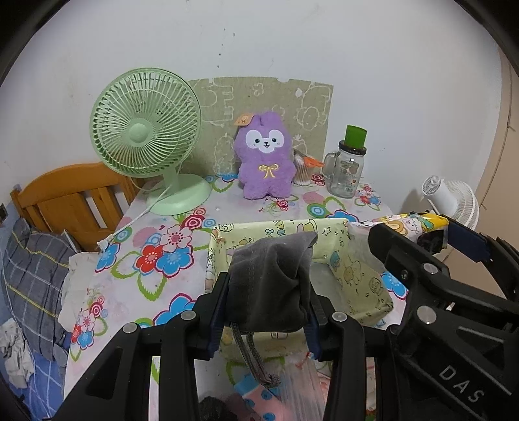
Query: Would the purple plush toy fit inside a box that only just holds the green lid?
A) yes B) no
Result: B)
Query: If a flashlight at the green desk fan were aimed straight at the purple plush toy, which way across the photo would its beam point, right or left?
A) left B) right
Result: B)
Query: Is it wrong to say that the green lid sits left of the purple plush toy from the camera's point of view?
A) yes B) no
Result: A)
Query: If two balls were rolled at equal speed straight from the camera, one to the grey drawstring pouch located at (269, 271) and one to the purple plush toy, which object would be hit later, the grey drawstring pouch or the purple plush toy?
A) the grey drawstring pouch B) the purple plush toy
Result: B)
Query: For a person standing opposite the camera and facing it, which side of the grey drawstring pouch is the green lid on from their point of view, left or right?
A) right B) left
Result: B)
Query: Which vertical line of a 3x3 composition grid lies closer to the green desk fan: left or right?
A) right B) left
Result: B)
